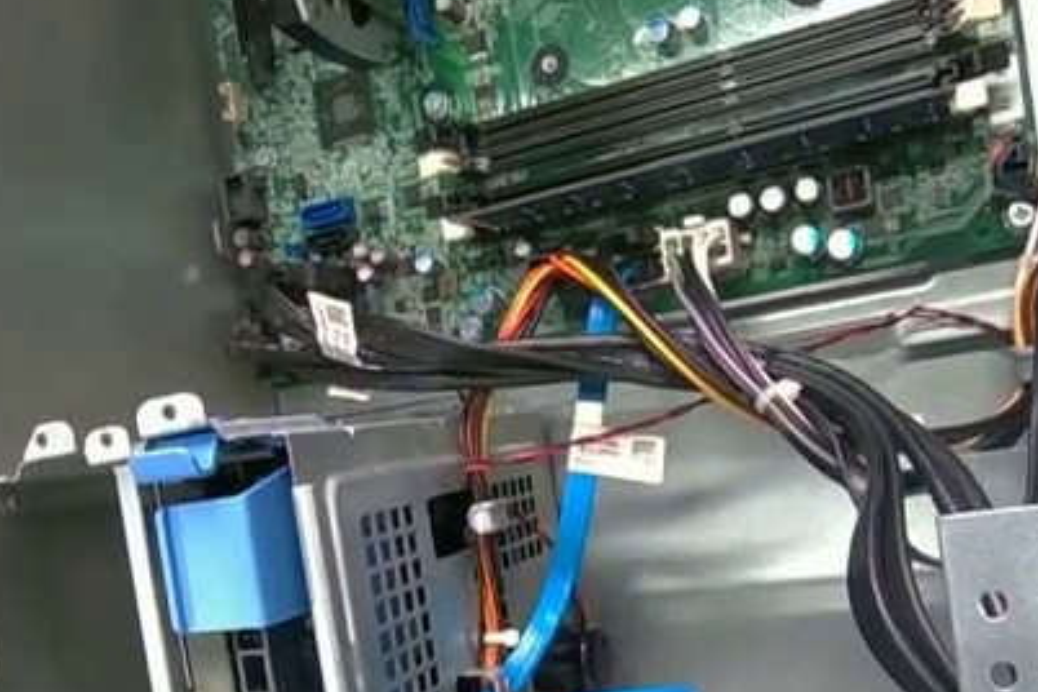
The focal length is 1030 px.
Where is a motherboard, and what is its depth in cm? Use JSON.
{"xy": [739, 63], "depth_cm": 28.0}
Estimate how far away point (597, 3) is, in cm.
30.0
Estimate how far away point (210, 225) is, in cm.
34.2
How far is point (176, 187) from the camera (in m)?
0.329
